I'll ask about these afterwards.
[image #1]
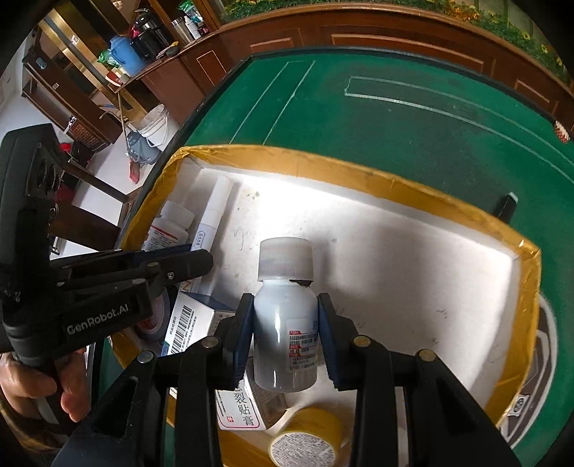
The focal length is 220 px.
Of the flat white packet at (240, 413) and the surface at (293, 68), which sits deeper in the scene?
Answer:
The surface at (293, 68) sits farther back.
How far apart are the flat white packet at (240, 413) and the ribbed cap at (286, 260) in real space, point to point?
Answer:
Approximately 9.0 cm.
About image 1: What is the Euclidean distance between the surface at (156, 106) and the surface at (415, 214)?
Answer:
It's about 198.1 cm.
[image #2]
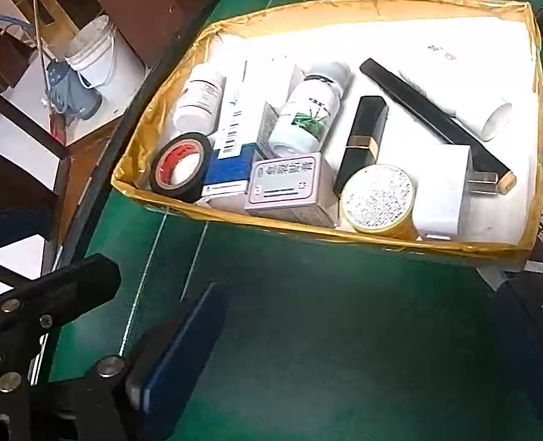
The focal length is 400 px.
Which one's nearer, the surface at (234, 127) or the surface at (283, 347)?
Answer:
The surface at (283, 347) is closer.
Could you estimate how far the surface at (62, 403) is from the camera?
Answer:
It's roughly 7.1 cm from the lens.
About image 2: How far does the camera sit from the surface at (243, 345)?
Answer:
24.2 cm, roughly.
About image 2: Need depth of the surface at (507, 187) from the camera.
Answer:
Roughly 18.7 cm from the viewpoint.
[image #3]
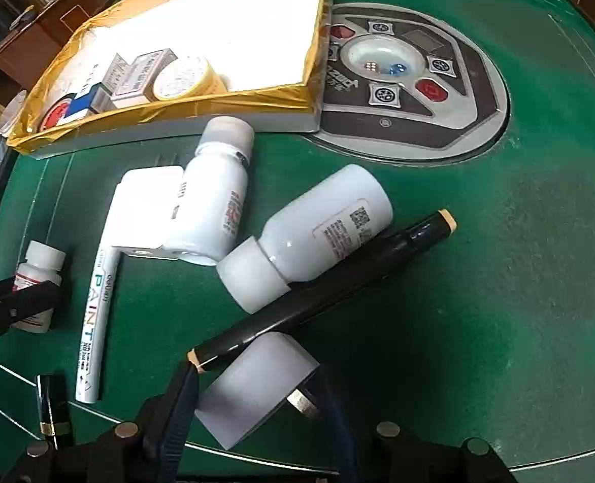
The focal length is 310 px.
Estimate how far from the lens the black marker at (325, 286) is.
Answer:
Estimated at 13.2 cm.
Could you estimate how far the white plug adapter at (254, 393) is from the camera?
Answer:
I'd estimate 10.3 cm.
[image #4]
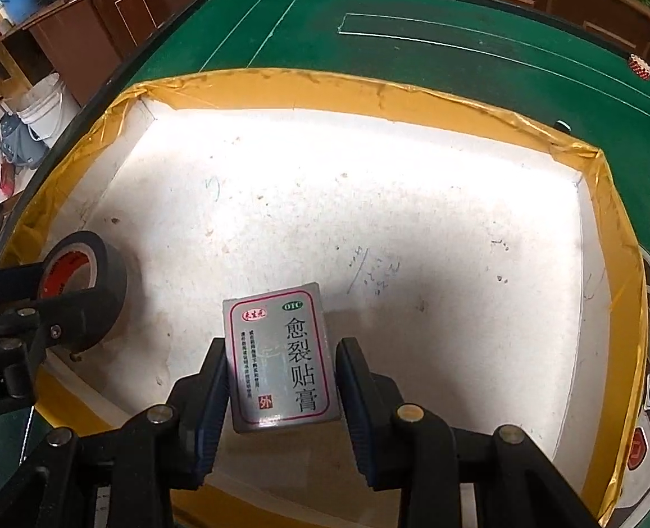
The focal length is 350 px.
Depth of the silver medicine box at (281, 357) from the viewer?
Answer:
It's roughly 10.2 cm from the lens.
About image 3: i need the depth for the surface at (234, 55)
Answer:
Its depth is about 20.3 cm.
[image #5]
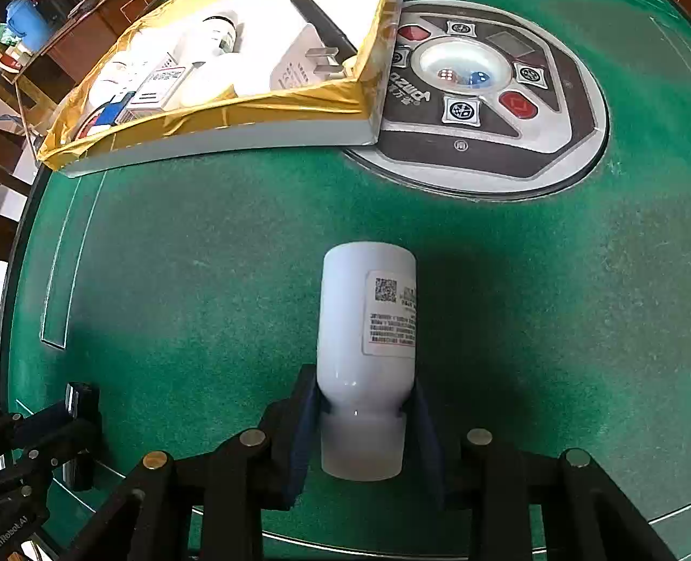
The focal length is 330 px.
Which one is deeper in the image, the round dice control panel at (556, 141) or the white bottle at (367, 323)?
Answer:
The round dice control panel is more distant.
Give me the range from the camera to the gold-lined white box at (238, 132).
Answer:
Close to 14.1 cm.
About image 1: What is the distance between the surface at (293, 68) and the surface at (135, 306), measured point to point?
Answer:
Roughly 34.6 cm.
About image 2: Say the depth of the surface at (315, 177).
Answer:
I'd estimate 22.0 cm.
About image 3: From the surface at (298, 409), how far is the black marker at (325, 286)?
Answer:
My estimate is 5.9 cm.
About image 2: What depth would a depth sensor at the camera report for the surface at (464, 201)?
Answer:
Close to 17.4 cm.
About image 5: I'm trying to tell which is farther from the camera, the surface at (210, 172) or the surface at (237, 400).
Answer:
The farther one is the surface at (210, 172).
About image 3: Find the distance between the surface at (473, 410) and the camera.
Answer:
Estimated at 12.0 cm.
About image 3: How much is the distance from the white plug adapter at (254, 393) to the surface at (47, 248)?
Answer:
Looks like 16.7 cm.
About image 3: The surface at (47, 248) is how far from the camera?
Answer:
Its depth is about 15.7 cm.
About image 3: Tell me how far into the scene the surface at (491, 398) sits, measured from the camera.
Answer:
That's 12.0 cm.
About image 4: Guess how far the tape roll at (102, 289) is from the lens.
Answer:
Maybe 12.6 cm.
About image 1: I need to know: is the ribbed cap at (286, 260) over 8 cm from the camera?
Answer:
Yes
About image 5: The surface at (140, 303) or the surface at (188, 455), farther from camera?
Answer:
The surface at (140, 303), it's more distant.
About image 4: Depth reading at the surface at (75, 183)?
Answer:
Around 17.1 cm.
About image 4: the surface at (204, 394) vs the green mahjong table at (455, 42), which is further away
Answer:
The green mahjong table at (455, 42) is the more distant one.
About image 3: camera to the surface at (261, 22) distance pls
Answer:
Maybe 21.1 cm.
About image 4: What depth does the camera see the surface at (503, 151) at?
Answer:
It's about 14.9 cm away.
